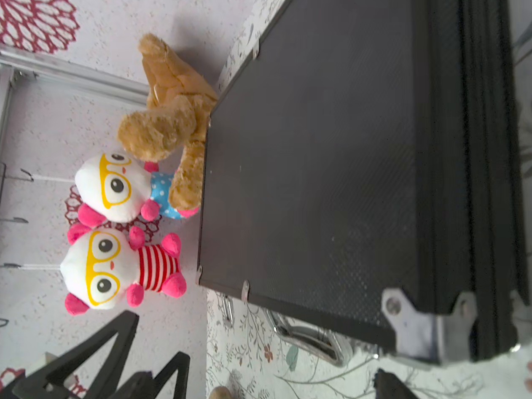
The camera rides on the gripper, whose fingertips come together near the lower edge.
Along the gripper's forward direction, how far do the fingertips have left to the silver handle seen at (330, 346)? Only counting the approach direction, the silver handle seen at (330, 346) is forward of the fingertip plane by 9.9 centimetres.
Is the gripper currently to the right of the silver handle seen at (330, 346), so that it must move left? no
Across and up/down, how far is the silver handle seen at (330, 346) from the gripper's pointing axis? Aligning the claw with the silver handle seen at (330, 346) in the gripper's frame takes 5.1 centimetres right and 8.8 centimetres down.
